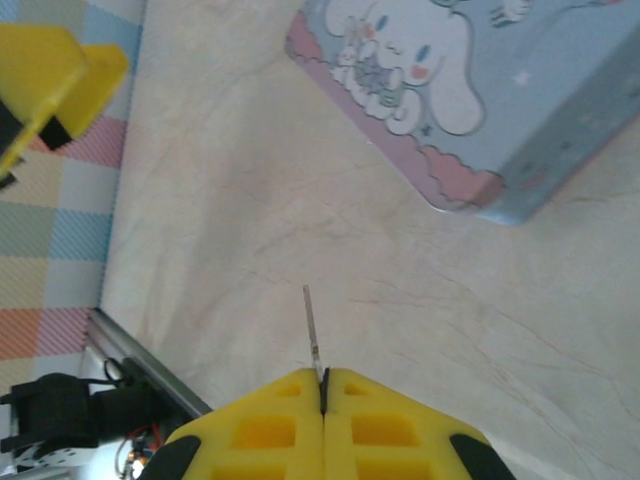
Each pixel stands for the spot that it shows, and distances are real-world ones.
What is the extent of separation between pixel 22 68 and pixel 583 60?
0.194 meters

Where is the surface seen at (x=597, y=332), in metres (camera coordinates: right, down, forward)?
(0.131, 0.044, 0.187)

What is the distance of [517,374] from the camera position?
0.689 ft

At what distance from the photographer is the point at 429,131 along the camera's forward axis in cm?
17.6

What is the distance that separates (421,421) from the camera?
2.66 inches

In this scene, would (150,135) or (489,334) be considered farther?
(150,135)

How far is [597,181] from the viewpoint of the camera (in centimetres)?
19.3

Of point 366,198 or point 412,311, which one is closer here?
point 412,311

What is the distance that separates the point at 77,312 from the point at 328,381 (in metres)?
0.784

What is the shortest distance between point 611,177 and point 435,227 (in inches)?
3.68

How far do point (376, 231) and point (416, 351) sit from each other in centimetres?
8.5

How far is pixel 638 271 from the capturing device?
0.179m

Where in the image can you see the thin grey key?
(312,328)

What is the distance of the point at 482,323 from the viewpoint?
225 millimetres

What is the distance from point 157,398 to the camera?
0.477 metres

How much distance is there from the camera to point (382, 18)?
0.200 meters

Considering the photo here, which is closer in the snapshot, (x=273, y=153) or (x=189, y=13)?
(x=273, y=153)

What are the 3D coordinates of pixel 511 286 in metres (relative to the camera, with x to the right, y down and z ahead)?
(0.104, 0.025, 0.216)
